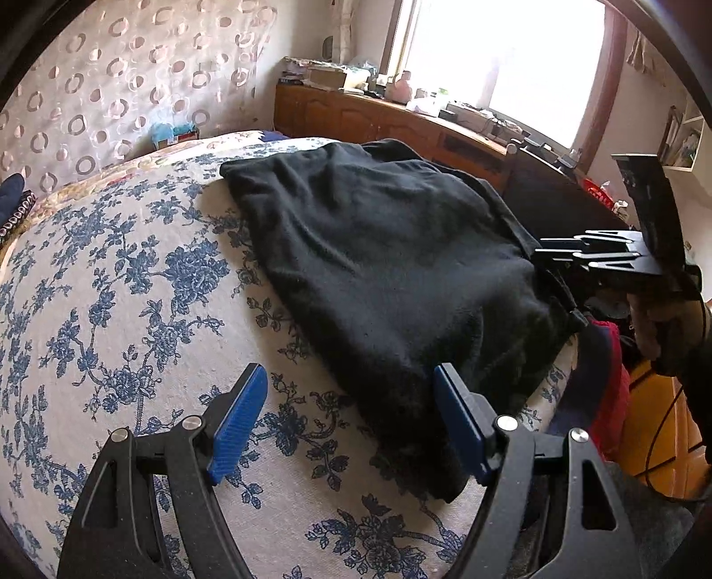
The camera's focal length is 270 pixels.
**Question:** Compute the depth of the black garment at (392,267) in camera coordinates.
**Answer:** about 18 cm

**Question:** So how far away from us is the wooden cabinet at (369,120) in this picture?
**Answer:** about 133 cm

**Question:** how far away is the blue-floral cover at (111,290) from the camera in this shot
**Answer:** about 14 cm

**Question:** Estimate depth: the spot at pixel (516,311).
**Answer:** about 16 cm

